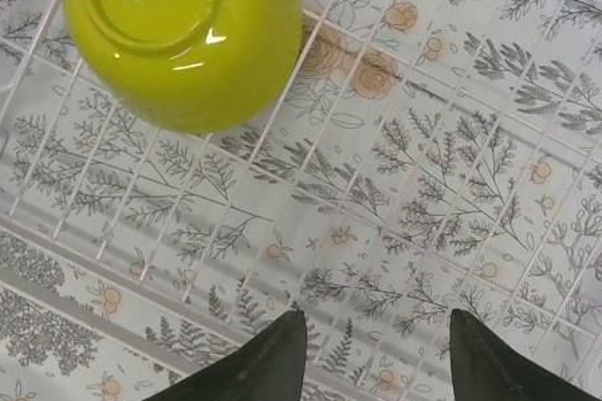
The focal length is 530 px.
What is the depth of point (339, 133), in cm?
32.3
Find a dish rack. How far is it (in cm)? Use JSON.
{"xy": [378, 295], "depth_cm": 33.2}
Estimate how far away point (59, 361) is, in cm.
33.8
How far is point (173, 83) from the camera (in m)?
0.233
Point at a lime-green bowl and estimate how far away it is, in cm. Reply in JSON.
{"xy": [183, 14], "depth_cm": 22.9}
